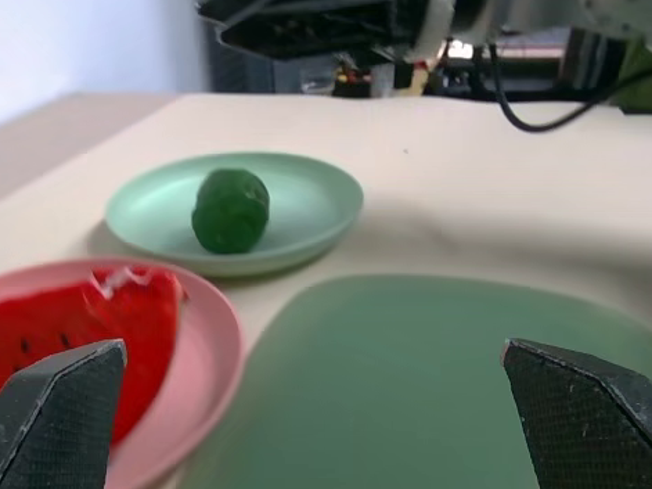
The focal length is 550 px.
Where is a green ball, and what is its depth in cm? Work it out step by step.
Location: (231, 212)
Endpoints: (194, 211), (267, 211)
Span in pixels = 267 - 194 = 73 px
True span ≈ 5.0 cm
Distance from the camera = focal length × true span / span in pixels = 550 × 5.0 / 73 = 37.7 cm
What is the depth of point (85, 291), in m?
0.252
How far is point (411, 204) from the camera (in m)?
0.418
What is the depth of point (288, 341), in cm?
28.6
